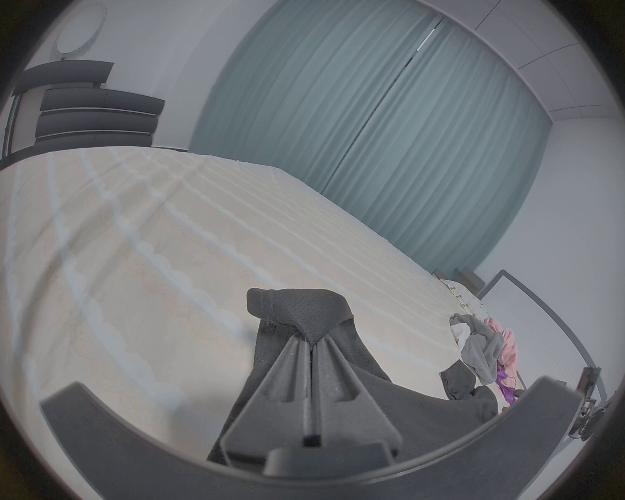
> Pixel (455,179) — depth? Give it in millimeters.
Its depth is about 1098 mm.
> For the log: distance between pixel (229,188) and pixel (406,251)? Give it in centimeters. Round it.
The distance is about 148 cm.
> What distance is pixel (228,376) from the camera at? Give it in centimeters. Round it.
It's roughly 9 cm from the lens.
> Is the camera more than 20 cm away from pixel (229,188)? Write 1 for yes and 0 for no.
1
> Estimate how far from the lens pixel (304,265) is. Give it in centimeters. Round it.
Somewhere near 27 cm.
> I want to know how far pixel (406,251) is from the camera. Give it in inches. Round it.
The camera is 55 in from pixel (406,251).
